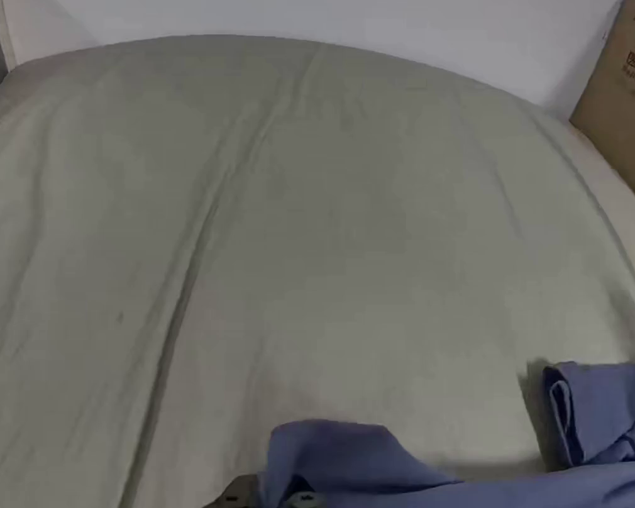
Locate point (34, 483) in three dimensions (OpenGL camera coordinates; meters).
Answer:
(-0.136, -0.104, -0.108)

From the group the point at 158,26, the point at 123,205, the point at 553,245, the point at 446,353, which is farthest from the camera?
the point at 158,26

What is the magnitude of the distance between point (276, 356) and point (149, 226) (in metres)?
0.136

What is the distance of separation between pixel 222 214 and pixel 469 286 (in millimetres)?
192

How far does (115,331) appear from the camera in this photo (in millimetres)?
178

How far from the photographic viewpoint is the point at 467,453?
167 millimetres

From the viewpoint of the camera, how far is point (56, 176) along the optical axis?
271 mm

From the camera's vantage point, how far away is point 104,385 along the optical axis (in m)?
0.154

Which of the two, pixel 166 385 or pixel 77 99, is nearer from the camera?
pixel 166 385

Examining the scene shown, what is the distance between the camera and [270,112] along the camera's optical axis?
1.312 feet

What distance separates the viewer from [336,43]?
745 mm

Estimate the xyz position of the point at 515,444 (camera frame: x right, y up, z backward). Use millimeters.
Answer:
(124, -106, -175)

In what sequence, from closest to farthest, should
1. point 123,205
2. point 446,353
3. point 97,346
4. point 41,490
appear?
point 41,490 < point 97,346 < point 446,353 < point 123,205

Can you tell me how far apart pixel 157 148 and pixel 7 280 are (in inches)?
7.31

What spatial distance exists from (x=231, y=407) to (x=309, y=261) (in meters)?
0.113

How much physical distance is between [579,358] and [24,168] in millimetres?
534

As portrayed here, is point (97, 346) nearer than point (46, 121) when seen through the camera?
Yes

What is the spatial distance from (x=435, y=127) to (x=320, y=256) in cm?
32.4

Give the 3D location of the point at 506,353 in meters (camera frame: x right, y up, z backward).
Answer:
(0.132, -0.061, -0.221)

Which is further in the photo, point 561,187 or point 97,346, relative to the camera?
point 561,187

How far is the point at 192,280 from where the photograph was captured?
8.37 inches

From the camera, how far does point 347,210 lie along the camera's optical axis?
28.9cm

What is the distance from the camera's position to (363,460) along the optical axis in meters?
0.152
